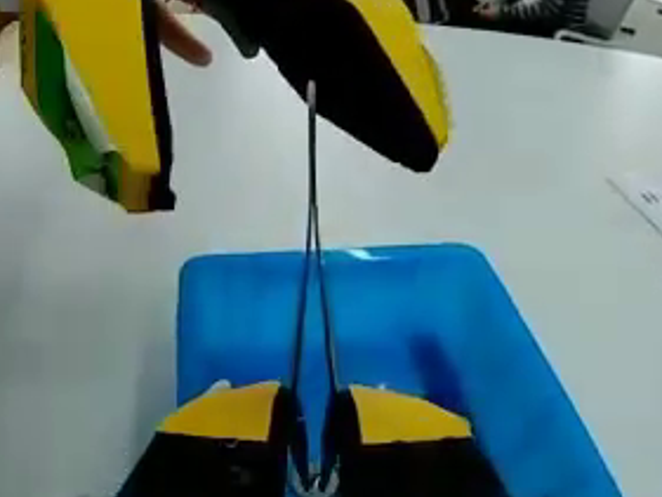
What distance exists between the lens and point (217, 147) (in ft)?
1.148

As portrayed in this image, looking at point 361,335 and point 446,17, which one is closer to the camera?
point 361,335

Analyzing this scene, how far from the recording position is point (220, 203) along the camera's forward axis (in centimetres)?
29.8

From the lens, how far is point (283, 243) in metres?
0.277

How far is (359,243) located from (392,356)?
0.084 m

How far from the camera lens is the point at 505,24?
1.751 metres

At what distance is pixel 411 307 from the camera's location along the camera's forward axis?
21.6cm

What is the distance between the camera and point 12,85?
0.399 m

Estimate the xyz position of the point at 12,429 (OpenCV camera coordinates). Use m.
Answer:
(-0.126, 0.079, 0.162)

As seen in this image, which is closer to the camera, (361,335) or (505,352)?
(505,352)

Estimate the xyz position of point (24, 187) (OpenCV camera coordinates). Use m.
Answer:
(-0.201, -0.033, 0.282)

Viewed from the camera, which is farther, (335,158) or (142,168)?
(335,158)

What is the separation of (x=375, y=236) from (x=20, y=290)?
0.655 ft

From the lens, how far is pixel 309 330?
210 mm

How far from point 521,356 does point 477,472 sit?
0.101 meters

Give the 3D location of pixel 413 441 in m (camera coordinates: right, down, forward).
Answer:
(0.016, 0.038, 0.090)

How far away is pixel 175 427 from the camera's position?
86 mm

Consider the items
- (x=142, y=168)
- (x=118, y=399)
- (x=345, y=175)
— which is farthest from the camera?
(x=345, y=175)

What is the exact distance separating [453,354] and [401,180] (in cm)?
16.0

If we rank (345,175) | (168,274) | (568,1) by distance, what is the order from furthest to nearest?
(568,1) → (345,175) → (168,274)

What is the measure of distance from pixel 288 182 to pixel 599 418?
0.768ft

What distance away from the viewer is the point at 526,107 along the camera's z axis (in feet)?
1.585

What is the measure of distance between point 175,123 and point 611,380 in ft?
1.147
